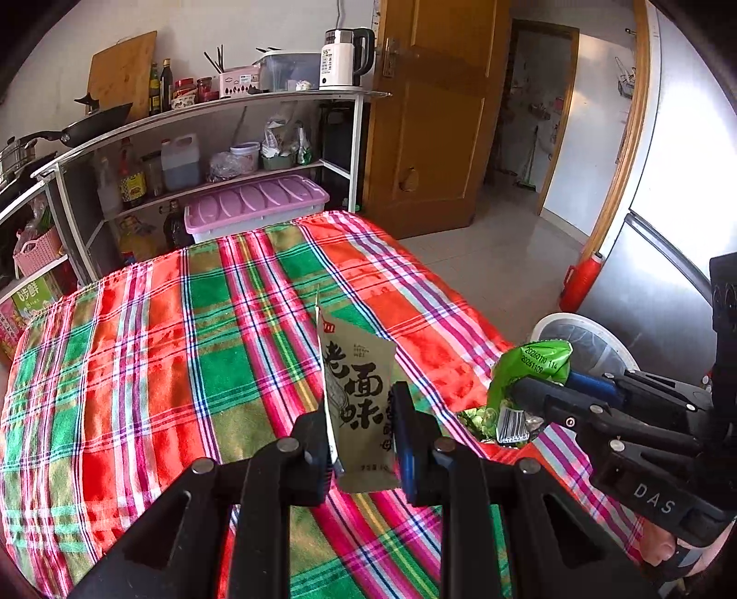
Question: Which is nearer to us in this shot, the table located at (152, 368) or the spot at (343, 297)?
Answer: table located at (152, 368)

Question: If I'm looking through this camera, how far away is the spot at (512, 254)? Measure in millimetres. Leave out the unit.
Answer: 1457

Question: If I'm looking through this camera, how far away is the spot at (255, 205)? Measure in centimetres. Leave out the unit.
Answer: 87.7

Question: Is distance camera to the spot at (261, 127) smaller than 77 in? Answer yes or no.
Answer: yes

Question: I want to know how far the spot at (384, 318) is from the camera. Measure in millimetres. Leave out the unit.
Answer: 256

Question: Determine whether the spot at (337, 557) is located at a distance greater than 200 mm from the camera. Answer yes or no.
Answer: no

